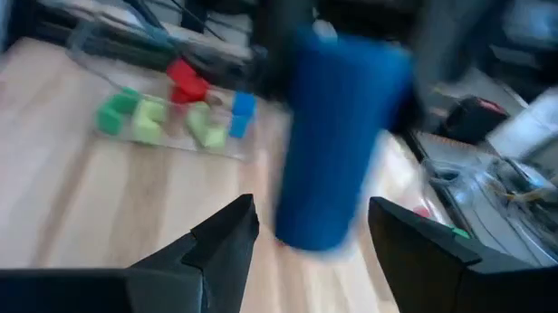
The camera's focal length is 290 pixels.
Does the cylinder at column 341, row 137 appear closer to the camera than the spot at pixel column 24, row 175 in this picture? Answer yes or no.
Yes
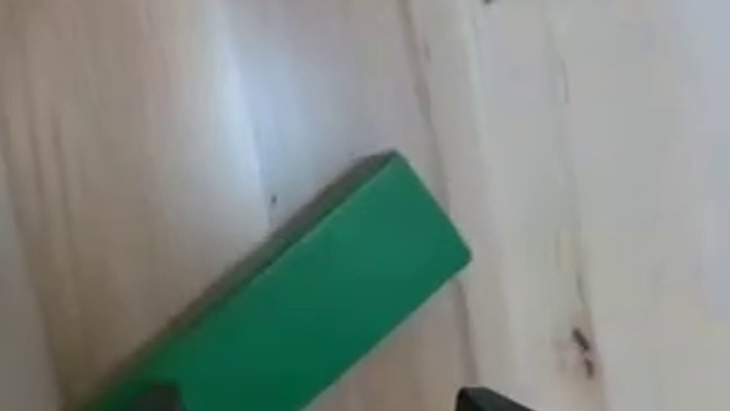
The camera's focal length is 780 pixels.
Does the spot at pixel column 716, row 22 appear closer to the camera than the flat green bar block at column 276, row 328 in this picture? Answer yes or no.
No
